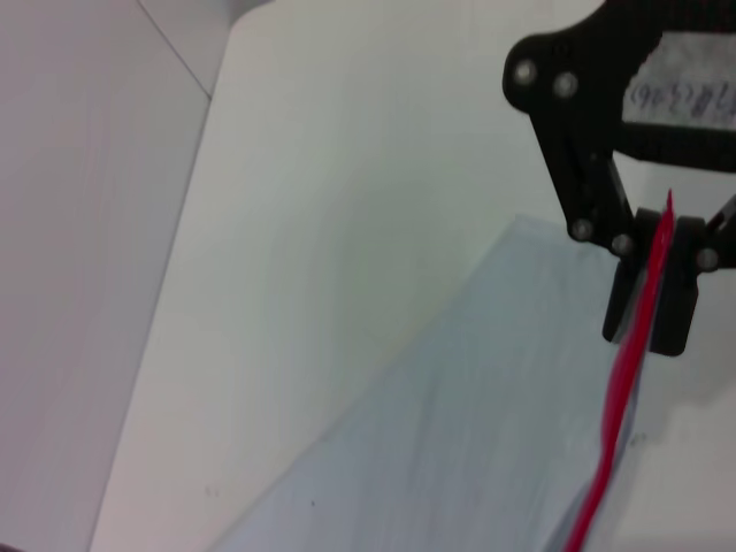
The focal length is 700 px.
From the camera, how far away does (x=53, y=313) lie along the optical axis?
424mm

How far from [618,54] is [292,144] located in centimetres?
42.9

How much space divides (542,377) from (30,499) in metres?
0.28

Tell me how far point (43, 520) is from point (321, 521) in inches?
6.26

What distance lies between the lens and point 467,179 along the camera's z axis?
0.44 m

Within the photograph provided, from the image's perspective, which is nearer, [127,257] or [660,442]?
[660,442]

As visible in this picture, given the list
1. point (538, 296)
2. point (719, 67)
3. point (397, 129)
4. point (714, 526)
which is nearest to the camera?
point (719, 67)

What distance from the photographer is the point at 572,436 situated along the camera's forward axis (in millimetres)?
325

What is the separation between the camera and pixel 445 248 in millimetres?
420

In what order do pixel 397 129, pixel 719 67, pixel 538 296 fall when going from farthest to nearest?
pixel 397 129, pixel 538 296, pixel 719 67

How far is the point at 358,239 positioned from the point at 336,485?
6.38 inches

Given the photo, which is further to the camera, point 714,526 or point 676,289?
point 714,526

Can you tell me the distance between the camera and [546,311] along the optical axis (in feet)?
1.20

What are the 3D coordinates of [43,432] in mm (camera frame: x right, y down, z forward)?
(-180, 87, 401)

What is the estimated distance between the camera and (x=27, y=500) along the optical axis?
0.38 meters

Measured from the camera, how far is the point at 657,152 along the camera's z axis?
137 millimetres

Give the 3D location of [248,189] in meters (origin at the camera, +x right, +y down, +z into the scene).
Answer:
(-0.086, -0.069, 0.538)

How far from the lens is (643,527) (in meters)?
0.29

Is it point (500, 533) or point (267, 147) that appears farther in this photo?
point (267, 147)

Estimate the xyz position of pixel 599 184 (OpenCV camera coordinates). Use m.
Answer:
(0.050, -0.020, 0.147)

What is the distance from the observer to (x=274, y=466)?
0.39m

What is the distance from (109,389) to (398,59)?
0.32 m

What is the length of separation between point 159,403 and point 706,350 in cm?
31.9
